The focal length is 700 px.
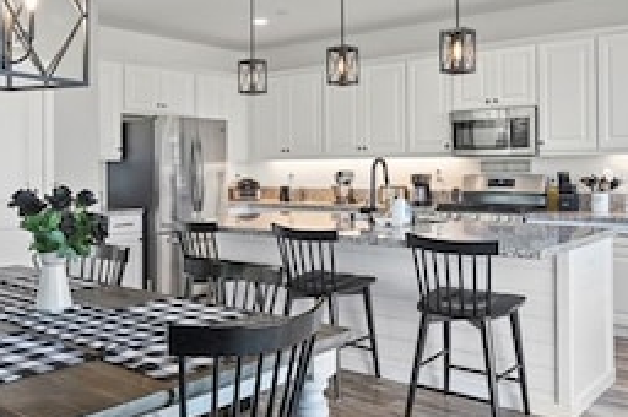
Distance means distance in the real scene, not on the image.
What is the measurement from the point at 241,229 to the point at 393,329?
1176 mm

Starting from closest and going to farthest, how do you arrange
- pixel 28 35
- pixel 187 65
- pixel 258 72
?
pixel 28 35 < pixel 258 72 < pixel 187 65

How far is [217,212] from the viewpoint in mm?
7495

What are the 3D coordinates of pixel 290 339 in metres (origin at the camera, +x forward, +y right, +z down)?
(1.78, -0.07, 0.32)

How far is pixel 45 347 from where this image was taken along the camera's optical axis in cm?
208

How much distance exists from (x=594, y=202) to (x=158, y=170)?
381 centimetres

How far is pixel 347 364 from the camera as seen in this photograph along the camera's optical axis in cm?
444

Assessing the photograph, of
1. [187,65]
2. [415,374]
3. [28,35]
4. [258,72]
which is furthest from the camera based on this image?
[187,65]

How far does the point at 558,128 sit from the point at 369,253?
264 centimetres

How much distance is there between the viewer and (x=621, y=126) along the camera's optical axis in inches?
225

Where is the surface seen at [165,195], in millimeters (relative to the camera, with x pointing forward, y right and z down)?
(6665, -1444, -142)

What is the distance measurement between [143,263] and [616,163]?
4.27m

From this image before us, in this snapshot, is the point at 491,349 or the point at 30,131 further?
the point at 30,131

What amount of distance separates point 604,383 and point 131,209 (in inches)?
167

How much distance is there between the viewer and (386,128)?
701 cm

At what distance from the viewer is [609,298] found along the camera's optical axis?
4.16m

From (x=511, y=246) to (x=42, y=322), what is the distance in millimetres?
2252

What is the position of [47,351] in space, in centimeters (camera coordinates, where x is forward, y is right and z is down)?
(203, -78, 42)

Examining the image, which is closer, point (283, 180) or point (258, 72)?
point (258, 72)

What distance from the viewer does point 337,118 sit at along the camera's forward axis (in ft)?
24.1

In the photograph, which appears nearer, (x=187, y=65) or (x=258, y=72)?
(x=258, y=72)

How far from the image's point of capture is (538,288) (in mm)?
3721

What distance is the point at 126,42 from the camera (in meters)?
6.66
